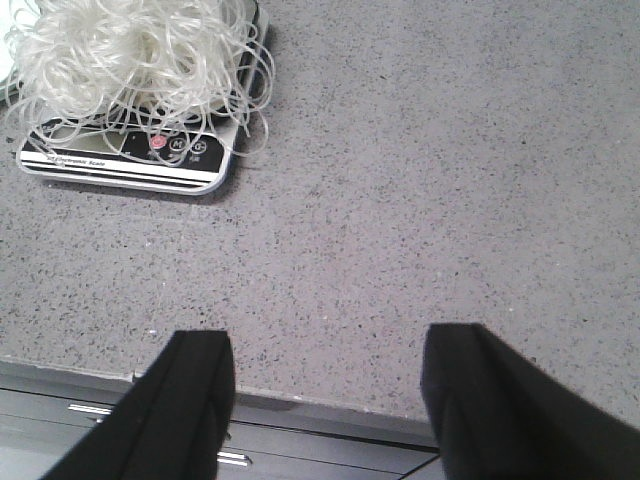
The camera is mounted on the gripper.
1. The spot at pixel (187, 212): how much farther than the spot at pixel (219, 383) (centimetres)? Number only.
25.2
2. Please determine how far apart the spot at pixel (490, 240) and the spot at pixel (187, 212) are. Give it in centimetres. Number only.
21.2
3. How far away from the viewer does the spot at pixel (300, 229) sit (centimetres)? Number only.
34.2
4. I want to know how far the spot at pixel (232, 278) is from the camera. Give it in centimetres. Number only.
32.2
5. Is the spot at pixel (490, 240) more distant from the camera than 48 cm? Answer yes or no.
No.
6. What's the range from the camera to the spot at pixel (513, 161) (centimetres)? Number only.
37.6
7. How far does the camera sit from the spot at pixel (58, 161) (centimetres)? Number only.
34.4
